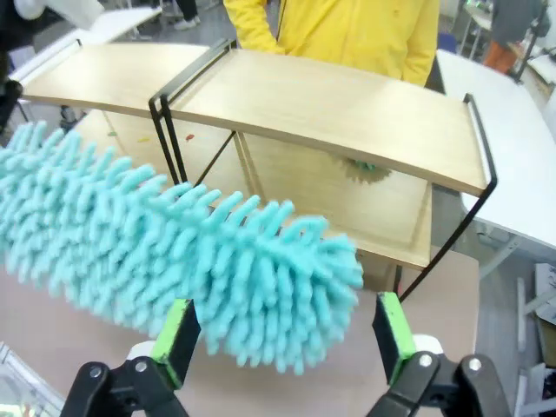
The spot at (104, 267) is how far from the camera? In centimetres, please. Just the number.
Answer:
17.1
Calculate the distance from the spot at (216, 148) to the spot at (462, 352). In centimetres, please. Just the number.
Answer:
62.9
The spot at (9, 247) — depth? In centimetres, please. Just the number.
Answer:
15.8
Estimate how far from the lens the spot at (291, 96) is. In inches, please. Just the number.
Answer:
15.1
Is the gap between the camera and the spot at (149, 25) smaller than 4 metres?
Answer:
Yes
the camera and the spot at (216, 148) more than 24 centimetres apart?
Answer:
Yes
